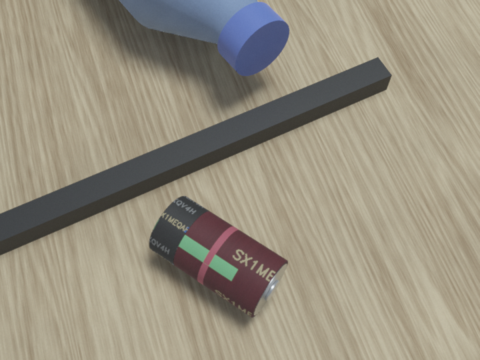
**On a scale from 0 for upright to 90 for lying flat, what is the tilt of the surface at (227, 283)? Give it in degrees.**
42 deg

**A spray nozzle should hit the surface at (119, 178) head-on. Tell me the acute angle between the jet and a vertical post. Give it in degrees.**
0 deg

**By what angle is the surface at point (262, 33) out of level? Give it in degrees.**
90 deg

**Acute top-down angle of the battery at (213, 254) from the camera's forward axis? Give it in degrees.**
55 deg

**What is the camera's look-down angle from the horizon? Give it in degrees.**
63 deg

